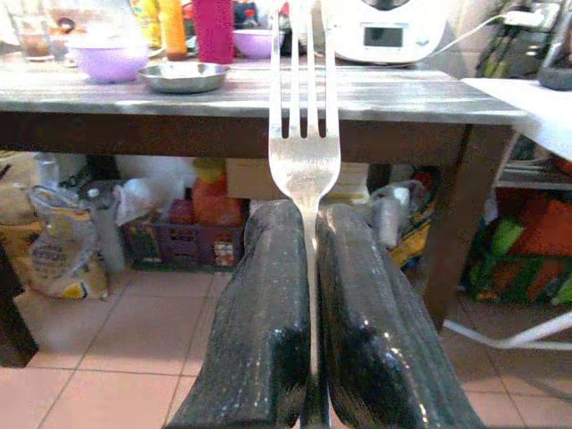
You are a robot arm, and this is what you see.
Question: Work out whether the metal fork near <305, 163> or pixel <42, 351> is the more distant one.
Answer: pixel <42, 351>

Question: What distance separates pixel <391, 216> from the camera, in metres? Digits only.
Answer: 1.047

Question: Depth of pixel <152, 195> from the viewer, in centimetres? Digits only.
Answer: 120.9

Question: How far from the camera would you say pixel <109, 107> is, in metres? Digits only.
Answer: 0.538

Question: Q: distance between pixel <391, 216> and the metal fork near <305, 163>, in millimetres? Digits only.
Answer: 974

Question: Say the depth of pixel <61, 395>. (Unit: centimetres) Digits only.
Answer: 88.2

